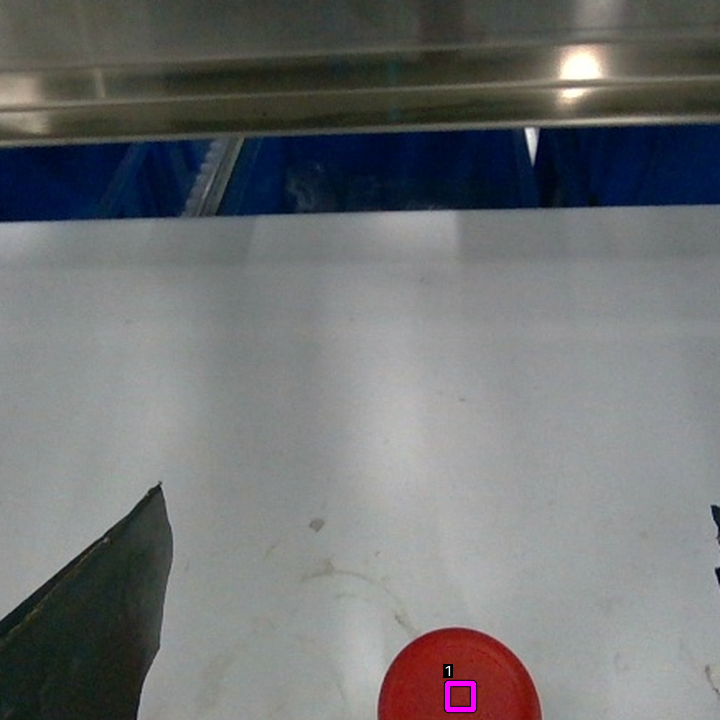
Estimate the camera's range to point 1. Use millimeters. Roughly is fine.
approx. 153mm
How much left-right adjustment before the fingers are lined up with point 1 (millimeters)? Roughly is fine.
10mm right
